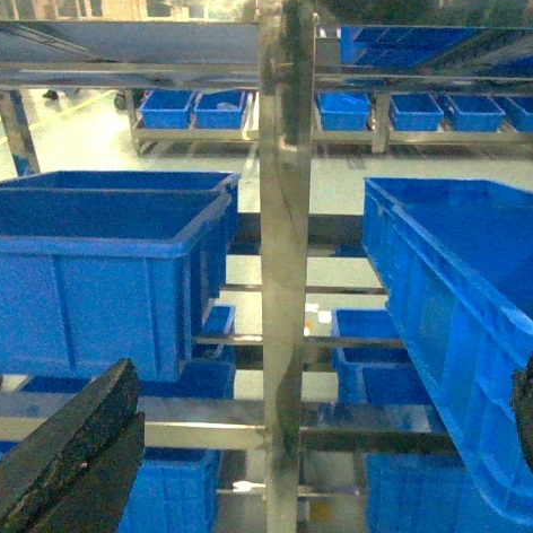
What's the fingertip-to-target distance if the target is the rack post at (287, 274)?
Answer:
0.283 meters.
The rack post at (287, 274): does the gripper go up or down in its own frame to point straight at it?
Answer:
Down.
